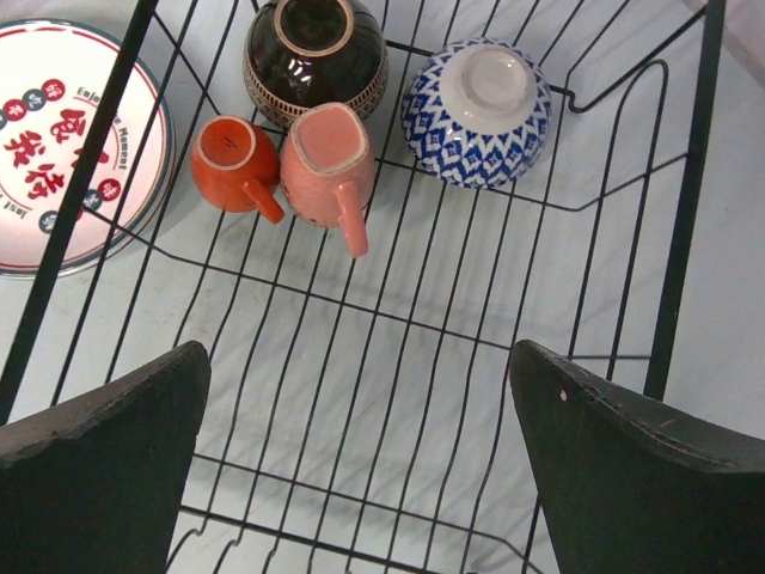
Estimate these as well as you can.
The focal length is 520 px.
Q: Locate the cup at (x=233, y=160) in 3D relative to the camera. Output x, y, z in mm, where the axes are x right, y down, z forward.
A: (-82, -83, 335)
